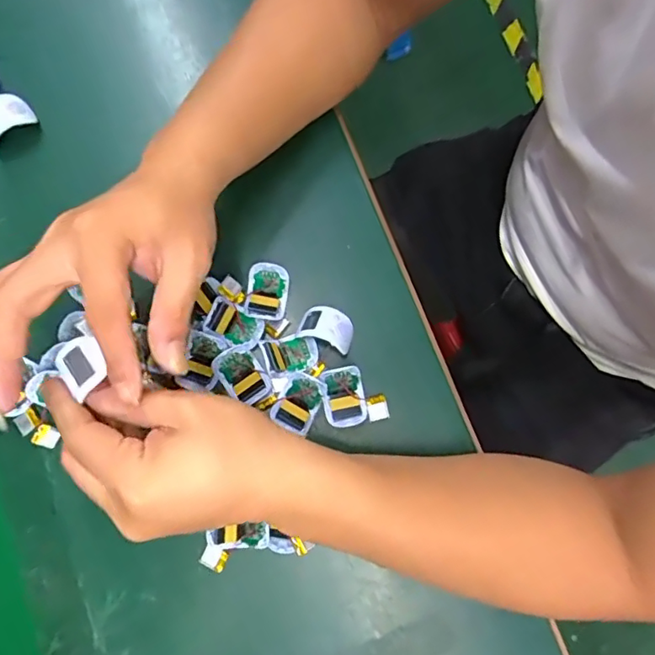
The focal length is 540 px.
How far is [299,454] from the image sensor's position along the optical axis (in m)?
0.297

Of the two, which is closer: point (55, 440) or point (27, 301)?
point (27, 301)

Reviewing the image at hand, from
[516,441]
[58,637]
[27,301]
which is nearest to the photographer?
[27,301]

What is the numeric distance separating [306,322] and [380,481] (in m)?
0.140

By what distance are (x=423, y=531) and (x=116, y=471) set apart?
16.6 centimetres

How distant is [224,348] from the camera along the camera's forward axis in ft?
1.291

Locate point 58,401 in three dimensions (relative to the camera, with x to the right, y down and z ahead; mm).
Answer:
(-146, 40, 293)

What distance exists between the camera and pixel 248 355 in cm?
40.2

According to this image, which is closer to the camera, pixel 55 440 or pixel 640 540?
pixel 640 540

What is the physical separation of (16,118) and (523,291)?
1.486ft

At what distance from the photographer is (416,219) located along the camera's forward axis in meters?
0.552

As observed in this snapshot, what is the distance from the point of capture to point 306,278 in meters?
0.425

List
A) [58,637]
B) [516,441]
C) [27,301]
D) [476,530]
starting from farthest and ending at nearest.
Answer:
[516,441] > [58,637] > [476,530] > [27,301]

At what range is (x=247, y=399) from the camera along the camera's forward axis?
389 mm

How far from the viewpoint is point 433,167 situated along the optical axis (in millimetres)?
583

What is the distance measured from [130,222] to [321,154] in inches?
7.63

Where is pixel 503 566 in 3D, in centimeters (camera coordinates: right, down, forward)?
(10.0, 13.6, 30.9)

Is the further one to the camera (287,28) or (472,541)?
(287,28)

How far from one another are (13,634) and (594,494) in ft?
1.784

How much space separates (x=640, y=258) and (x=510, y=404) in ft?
0.876

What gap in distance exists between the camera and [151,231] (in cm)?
29.0

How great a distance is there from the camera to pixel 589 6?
0.274 metres

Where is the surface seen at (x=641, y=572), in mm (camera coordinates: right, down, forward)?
(172, 134, 297)
